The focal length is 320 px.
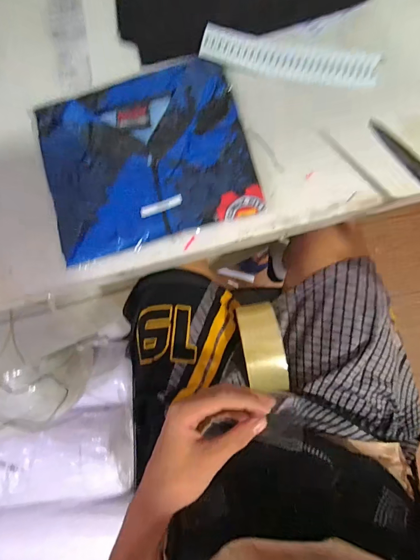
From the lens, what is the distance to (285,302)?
0.465m

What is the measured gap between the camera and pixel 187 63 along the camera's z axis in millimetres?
373

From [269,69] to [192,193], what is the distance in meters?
0.178

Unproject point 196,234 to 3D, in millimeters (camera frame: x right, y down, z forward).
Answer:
(-16, -52, 363)

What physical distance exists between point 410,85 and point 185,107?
0.255m

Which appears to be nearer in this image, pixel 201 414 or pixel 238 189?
pixel 201 414

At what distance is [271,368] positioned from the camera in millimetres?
387

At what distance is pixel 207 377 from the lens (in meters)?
0.405

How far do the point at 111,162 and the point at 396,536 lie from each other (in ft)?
1.535

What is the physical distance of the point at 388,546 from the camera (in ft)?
0.925

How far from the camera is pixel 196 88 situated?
36.6 centimetres

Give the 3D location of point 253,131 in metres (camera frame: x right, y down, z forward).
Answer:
(0.050, -0.169, 0.360)

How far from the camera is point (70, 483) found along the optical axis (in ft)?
3.357

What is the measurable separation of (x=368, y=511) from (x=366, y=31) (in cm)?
51.0

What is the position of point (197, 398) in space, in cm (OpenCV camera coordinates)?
(-1.2, 10.7, 28.7)

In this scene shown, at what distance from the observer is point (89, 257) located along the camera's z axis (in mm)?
358

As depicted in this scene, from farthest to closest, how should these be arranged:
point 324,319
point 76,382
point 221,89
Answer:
point 76,382 → point 324,319 → point 221,89

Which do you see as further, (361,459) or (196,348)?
(196,348)

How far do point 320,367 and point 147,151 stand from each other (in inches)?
13.29

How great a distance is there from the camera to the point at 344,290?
421 millimetres

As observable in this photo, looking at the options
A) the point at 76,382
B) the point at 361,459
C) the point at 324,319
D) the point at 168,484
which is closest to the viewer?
the point at 168,484

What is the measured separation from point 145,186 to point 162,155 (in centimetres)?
4.1
